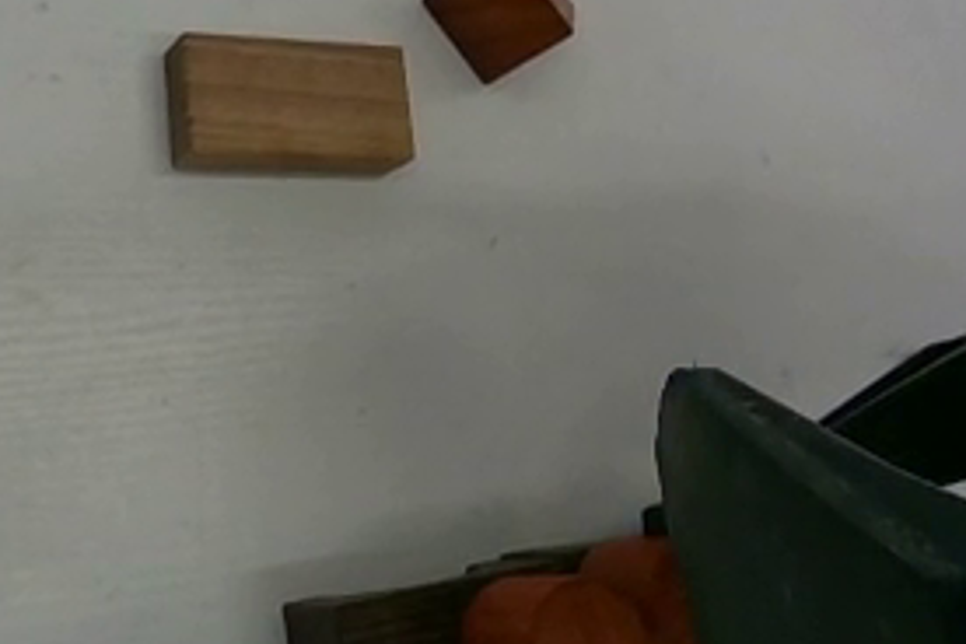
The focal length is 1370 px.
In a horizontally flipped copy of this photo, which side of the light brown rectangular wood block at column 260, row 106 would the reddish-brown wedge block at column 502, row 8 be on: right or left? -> Left.
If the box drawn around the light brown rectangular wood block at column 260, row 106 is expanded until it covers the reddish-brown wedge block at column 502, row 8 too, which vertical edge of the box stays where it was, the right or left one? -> Left.
